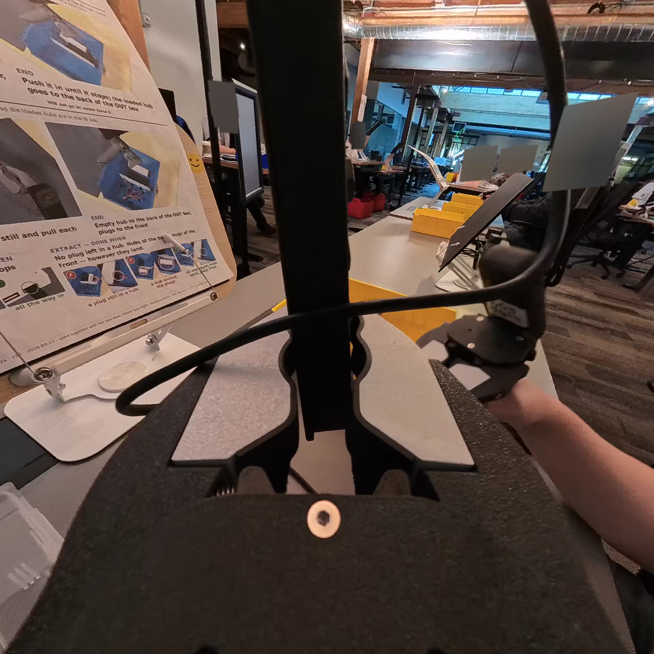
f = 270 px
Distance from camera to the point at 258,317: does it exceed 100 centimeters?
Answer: no
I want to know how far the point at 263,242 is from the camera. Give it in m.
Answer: 3.167 meters, roughly.
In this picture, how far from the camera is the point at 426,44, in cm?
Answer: Close to 482.5 centimeters.
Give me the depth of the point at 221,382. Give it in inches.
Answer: 3.3 inches.
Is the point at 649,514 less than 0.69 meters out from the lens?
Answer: yes
